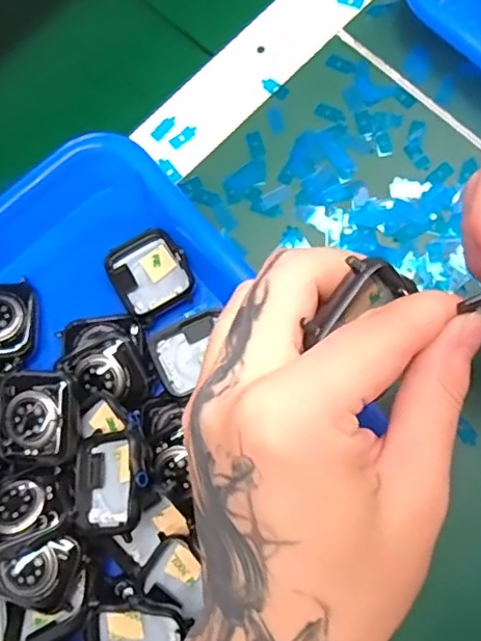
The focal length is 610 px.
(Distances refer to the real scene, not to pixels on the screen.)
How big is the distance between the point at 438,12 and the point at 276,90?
91 millimetres

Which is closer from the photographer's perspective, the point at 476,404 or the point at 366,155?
the point at 476,404

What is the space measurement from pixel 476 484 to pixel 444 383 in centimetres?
13.3

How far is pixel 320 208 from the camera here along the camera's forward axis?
0.321 m

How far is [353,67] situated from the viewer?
0.336 m

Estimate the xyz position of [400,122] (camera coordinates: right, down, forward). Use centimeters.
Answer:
(8.6, -10.7, 32.6)

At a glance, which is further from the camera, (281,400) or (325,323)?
(325,323)

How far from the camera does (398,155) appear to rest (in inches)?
12.72

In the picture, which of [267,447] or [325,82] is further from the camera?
[325,82]

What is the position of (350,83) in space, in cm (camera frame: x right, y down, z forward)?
(6.1, -13.0, 33.4)

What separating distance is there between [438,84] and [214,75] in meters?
0.124

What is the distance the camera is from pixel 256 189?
327 mm

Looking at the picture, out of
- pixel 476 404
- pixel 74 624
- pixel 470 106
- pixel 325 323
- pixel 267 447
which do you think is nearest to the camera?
pixel 267 447

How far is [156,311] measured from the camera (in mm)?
305

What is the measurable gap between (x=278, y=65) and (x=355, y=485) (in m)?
0.263

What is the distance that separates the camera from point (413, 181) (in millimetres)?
318

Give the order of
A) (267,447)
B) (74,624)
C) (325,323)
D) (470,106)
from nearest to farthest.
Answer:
(267,447) → (325,323) → (74,624) → (470,106)

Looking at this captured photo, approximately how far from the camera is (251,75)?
0.341 meters

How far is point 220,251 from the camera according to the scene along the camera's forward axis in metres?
0.294

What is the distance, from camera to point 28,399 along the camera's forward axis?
274 mm

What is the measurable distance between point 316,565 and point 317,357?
0.170 ft

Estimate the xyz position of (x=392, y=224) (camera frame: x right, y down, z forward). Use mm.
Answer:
(79, -50, 315)
